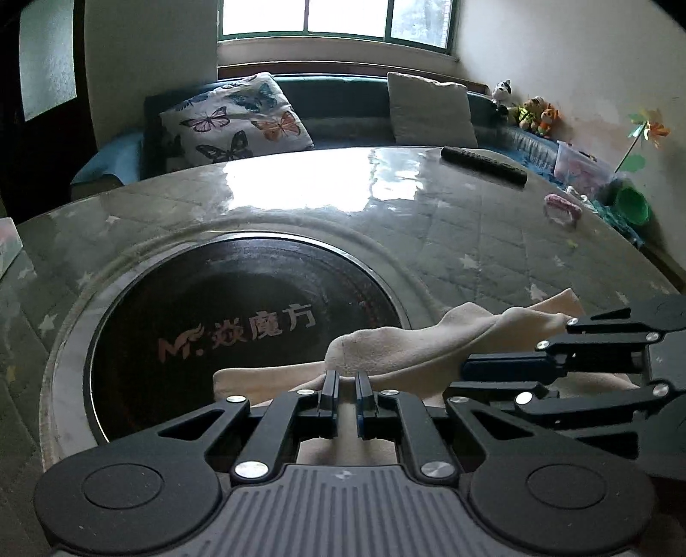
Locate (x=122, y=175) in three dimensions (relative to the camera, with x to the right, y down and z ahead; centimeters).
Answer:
(-81.2, -46.0, 89.2)

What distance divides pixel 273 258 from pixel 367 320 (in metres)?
0.10

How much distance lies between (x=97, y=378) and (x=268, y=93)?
153.2cm

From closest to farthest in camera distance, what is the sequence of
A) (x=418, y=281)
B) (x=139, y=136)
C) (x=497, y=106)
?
1. (x=418, y=281)
2. (x=139, y=136)
3. (x=497, y=106)

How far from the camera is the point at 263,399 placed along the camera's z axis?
163mm

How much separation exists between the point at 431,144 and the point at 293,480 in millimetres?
1978

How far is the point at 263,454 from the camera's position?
6.7 centimetres

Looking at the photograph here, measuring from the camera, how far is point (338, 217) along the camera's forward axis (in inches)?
12.75

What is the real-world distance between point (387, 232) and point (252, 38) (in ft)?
7.66

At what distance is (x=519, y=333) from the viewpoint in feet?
0.61

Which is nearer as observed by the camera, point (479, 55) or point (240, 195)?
point (240, 195)

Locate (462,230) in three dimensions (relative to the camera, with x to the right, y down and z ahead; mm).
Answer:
(127, -77, 325)

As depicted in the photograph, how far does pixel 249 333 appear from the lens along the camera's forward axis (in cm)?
21.1

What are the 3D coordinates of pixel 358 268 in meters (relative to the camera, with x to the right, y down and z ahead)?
(0.011, -0.028, 0.266)

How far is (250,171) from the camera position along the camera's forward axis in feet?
1.34

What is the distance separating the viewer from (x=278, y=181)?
0.38 metres

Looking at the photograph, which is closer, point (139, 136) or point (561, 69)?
point (139, 136)

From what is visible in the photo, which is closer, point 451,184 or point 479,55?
point 451,184

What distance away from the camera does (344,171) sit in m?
0.42

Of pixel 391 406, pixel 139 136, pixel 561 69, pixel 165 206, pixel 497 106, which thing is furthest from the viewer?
pixel 497 106

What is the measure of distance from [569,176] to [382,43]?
175.4 cm

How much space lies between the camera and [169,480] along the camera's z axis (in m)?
0.05

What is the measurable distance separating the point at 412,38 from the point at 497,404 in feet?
10.09
